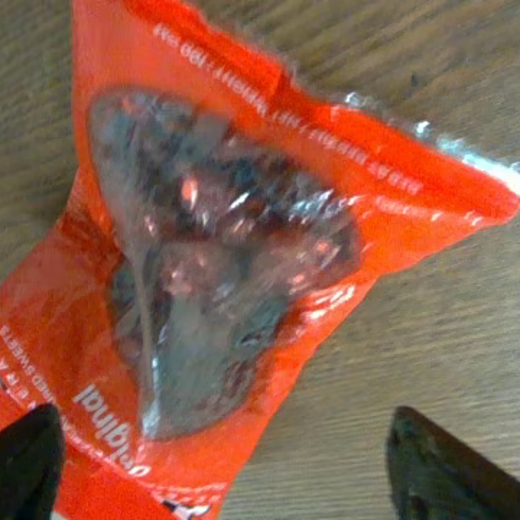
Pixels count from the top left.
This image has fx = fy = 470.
Prompt: how far from the crinkled red packet near x=257, y=197 are the gripper tips right now
Round it.
Response: The distance from the fingertips to the crinkled red packet near x=257, y=197 is 5 centimetres.

